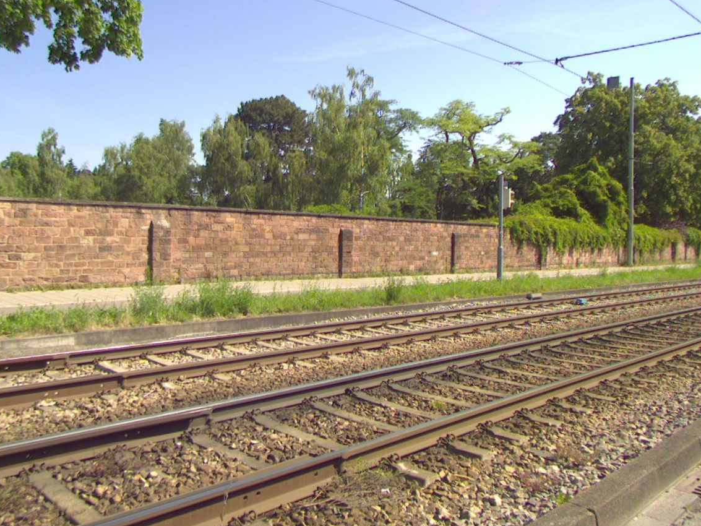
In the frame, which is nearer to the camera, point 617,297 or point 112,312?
point 112,312

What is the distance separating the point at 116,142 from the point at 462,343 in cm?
6387

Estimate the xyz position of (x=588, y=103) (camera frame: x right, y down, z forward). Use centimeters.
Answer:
(2419, -1595, 6811)

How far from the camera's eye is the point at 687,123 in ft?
212

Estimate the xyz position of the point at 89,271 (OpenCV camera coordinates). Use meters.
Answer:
(-6.30, 0.22, 14.12)

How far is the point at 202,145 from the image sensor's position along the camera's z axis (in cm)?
5314

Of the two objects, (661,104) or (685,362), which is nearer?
(685,362)

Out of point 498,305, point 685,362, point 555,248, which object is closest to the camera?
point 685,362

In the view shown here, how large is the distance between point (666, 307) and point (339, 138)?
3058cm

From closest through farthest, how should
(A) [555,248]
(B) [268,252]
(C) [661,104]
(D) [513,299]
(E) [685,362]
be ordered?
(E) [685,362], (D) [513,299], (B) [268,252], (A) [555,248], (C) [661,104]

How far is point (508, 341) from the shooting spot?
10.0 meters

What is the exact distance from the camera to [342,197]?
46.6 meters

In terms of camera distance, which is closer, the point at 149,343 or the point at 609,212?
the point at 149,343

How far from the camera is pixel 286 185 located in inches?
1902

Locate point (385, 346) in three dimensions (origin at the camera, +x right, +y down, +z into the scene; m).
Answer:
(0.49, 1.18, 9.25)

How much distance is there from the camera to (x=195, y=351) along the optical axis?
8411 millimetres

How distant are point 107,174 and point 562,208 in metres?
52.1

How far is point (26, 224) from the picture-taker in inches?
509

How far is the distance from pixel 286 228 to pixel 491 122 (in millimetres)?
41149

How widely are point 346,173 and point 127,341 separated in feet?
117

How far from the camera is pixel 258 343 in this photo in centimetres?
927

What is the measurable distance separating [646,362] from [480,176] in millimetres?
45002

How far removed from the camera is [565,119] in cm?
6521
